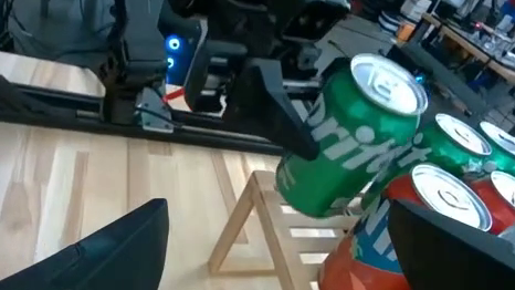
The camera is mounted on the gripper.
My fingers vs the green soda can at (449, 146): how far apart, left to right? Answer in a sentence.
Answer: The TCP must translate sideways to align with the green soda can at (449, 146), by 0.152 m to the right.
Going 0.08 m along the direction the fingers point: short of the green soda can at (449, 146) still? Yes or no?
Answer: yes
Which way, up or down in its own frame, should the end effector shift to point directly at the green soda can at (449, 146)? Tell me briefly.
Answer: It's down in the gripper's frame.
